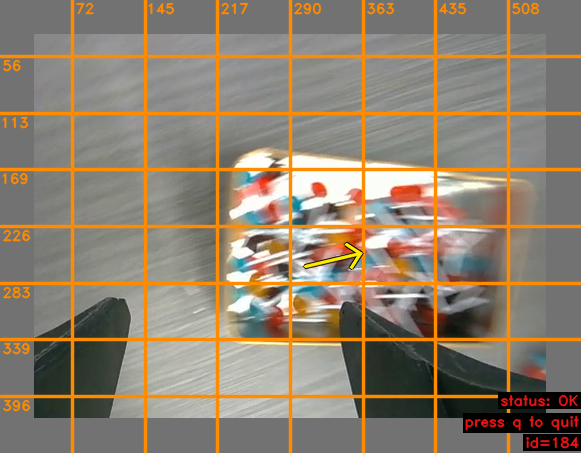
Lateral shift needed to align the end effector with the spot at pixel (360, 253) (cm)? right 9.0
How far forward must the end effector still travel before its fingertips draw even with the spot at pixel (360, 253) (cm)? 10.2
